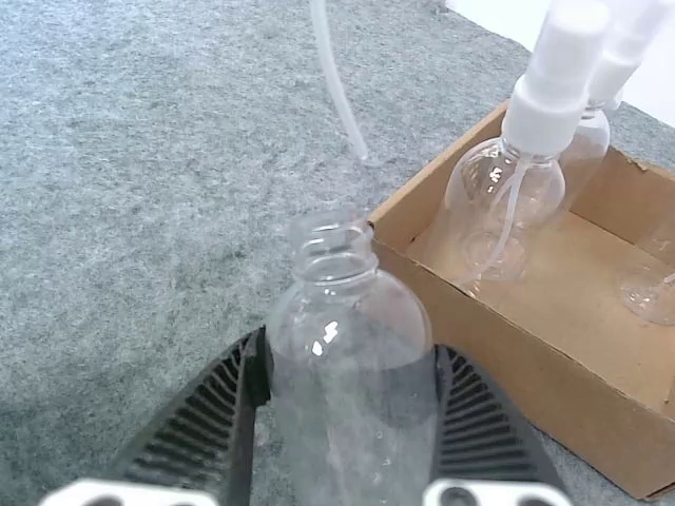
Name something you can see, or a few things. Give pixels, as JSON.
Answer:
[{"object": "dip tube", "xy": [335, 84]}, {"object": "box", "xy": [517, 353]}]

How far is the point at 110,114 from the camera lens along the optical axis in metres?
0.319

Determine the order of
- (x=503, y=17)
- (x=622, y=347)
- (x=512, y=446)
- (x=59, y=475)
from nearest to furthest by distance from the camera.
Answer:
(x=512, y=446) < (x=59, y=475) < (x=622, y=347) < (x=503, y=17)

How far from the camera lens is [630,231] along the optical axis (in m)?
0.290

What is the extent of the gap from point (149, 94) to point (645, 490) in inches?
13.97

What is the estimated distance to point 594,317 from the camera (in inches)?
10.16

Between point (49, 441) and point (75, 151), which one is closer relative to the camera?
point (49, 441)

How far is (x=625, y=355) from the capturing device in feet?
0.799

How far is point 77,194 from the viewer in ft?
0.898

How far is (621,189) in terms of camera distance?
0.915ft

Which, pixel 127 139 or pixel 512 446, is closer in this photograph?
pixel 512 446

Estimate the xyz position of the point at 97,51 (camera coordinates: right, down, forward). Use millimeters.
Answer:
(-181, -153, 368)

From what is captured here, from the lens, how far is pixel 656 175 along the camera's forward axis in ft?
0.857

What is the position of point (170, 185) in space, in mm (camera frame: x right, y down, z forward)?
(-97, -39, 284)

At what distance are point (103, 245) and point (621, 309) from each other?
28.1 cm

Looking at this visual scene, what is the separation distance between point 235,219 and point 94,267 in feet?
0.249

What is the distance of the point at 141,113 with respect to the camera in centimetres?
32.2

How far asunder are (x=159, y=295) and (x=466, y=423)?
0.180m
